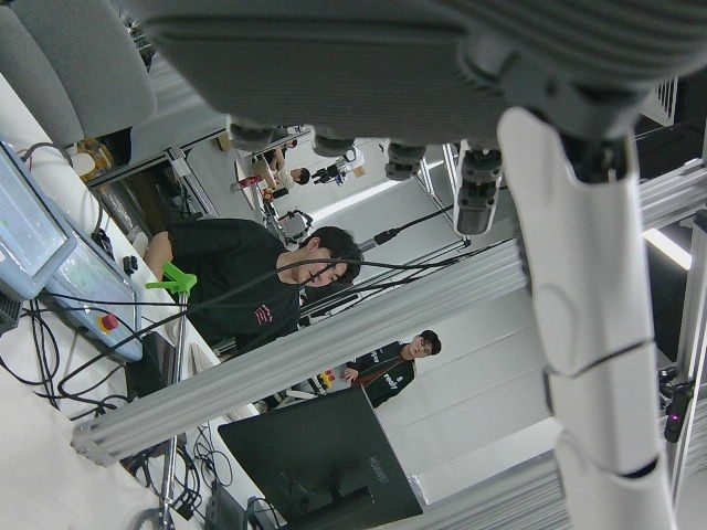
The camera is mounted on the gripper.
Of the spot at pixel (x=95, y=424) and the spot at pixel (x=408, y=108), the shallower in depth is the spot at pixel (x=408, y=108).
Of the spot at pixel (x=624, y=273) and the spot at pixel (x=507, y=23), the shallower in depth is the spot at pixel (x=507, y=23).
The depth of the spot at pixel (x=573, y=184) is 8.0 cm.
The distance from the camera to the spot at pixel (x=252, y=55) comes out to 8.2 cm.
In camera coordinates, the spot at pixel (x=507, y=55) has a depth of 7.5 cm.
